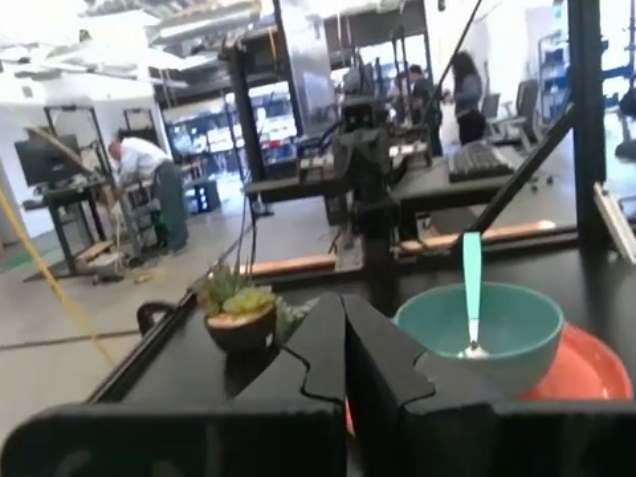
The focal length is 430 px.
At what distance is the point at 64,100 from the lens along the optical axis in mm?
4957

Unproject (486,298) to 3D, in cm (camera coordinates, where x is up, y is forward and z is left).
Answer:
(-6.5, 46.7, -18.2)

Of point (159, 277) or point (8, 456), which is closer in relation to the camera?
point (8, 456)

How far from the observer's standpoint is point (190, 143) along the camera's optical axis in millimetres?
5123

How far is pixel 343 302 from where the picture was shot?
0.329 ft

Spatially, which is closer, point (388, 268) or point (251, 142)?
point (388, 268)

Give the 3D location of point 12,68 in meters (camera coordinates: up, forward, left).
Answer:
(1.944, 4.747, 3.487)

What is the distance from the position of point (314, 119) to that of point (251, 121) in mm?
193

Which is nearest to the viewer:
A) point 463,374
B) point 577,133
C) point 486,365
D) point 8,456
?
point 8,456

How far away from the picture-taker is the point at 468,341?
46.8 centimetres

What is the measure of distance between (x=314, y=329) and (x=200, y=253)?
4618 mm

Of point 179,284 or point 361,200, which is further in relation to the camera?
point 179,284

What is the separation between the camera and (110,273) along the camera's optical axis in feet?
13.80

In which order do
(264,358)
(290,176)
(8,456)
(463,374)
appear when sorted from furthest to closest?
(290,176)
(264,358)
(463,374)
(8,456)

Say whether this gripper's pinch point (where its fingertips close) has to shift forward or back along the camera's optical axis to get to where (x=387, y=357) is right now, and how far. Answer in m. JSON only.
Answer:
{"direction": "back", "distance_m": 0.037}

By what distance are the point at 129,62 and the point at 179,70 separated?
0.59m

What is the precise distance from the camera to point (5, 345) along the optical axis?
3.07 metres

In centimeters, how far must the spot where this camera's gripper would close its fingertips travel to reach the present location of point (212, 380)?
47.3

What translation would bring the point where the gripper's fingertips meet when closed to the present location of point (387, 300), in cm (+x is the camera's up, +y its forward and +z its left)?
(-7.5, 55.7, -10.0)

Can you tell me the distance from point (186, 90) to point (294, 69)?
4.43 meters

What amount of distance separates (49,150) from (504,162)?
424.4 cm

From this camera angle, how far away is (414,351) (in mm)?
73

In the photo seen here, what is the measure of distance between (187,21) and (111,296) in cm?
337.5

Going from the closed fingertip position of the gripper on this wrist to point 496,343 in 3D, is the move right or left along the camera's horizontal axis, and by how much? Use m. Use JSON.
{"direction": "right", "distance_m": 0.180}

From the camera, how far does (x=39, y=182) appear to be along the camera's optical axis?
397.2 cm

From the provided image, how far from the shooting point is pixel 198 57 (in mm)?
5144

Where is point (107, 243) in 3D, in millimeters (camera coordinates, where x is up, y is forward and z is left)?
(-51, 4647, 2322)
